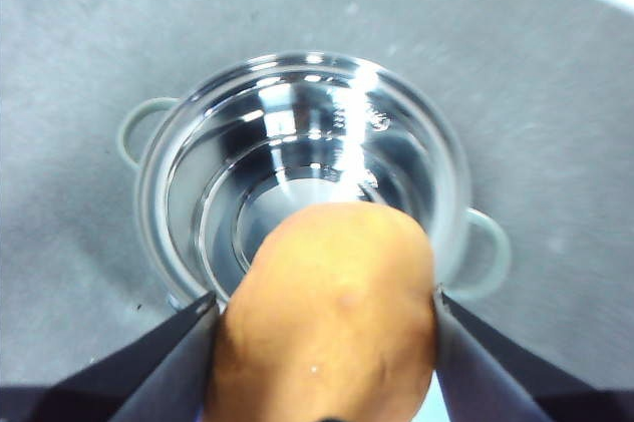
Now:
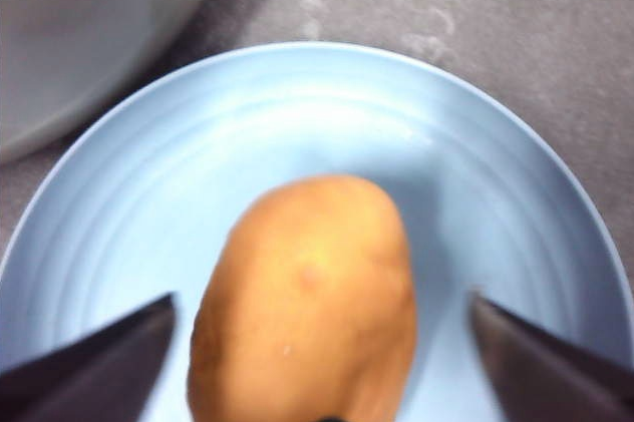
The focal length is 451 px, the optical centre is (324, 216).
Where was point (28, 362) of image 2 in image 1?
on the gripper
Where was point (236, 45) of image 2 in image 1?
hidden
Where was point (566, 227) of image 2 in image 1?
out of view
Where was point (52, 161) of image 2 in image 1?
hidden
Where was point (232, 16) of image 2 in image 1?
hidden
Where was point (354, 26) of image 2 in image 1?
hidden
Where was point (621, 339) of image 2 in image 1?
out of view
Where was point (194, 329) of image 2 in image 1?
on the gripper
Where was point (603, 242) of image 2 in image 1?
out of view
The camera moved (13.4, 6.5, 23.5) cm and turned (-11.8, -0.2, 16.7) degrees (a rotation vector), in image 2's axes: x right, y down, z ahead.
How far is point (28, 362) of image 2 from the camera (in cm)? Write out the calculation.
In image 1: it moves with the camera, so can't triangulate
Depth ≈ 7.1 cm
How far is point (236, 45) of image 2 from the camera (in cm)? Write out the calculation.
In image 1: hidden, so can't triangulate
Depth ≈ 18.8 cm
